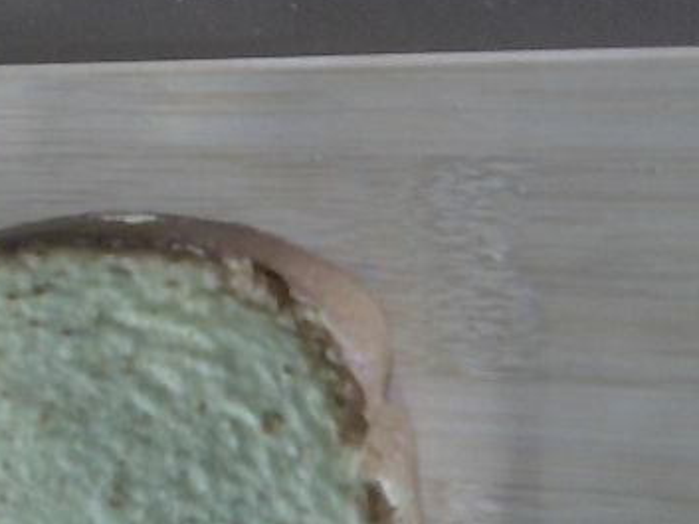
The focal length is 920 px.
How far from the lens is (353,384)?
147 millimetres

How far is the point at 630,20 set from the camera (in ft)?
0.53

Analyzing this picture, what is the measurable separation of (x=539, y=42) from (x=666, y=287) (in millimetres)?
48

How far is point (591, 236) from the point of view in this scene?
156mm

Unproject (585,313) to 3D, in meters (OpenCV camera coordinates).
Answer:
(0.040, 0.008, 0.158)

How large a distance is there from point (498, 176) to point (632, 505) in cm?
6.1

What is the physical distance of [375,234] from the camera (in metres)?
0.16

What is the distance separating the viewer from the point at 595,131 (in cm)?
15.3

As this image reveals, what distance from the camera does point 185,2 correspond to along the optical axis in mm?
174

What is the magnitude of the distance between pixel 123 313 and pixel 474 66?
0.236 ft

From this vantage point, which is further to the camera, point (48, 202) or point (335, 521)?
point (48, 202)

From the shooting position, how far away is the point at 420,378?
0.17 meters

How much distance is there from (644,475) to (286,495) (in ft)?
0.20

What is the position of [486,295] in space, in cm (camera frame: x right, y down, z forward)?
(2.3, 0.6, 16.0)

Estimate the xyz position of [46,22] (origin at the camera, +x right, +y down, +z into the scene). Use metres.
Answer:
(-0.062, -0.049, 0.180)

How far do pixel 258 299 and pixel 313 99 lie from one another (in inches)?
1.49

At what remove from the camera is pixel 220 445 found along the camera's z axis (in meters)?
0.15

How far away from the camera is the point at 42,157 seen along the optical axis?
0.558 feet

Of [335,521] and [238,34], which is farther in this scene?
[238,34]
